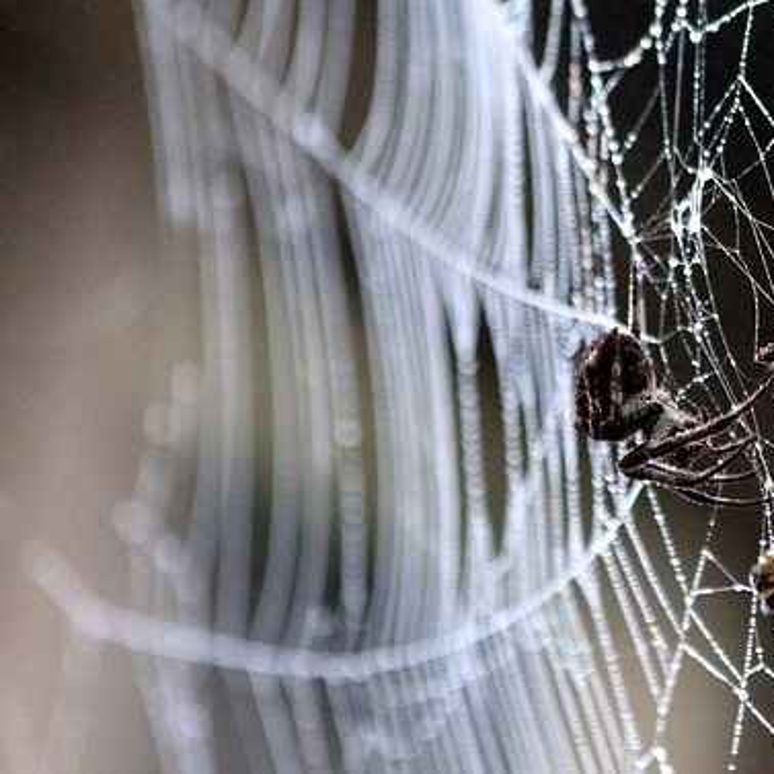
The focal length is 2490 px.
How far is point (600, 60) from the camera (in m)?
0.29
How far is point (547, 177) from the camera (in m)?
0.31
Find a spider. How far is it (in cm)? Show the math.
Location: (664, 419)
Edge pixels: (575, 399), (752, 436)
Size in the image = sqrt((752 - 575)^2 + (436 - 399)^2) = 181 px
Physical size ≈ 1.8 cm
Depth = focal length * physical size / size in the image = 2490 * 1.8 / 181 = 24.8 cm
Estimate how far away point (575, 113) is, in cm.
29.7
